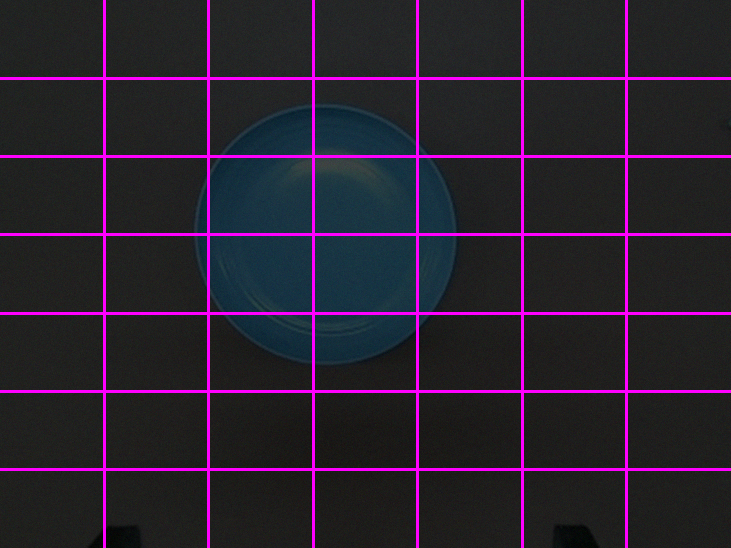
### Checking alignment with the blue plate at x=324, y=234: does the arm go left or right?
left

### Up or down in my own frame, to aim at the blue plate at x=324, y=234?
up

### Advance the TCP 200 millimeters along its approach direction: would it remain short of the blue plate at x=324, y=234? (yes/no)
yes

